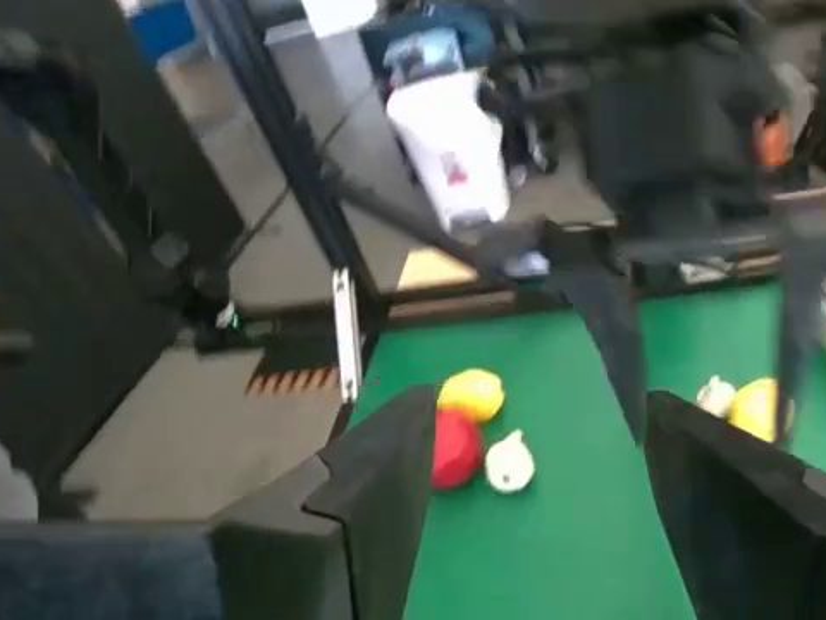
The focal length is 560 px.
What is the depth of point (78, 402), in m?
2.10
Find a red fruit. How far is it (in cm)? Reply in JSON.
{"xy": [458, 445], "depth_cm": 49.6}
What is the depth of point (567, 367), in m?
0.61
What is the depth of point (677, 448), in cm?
9.0
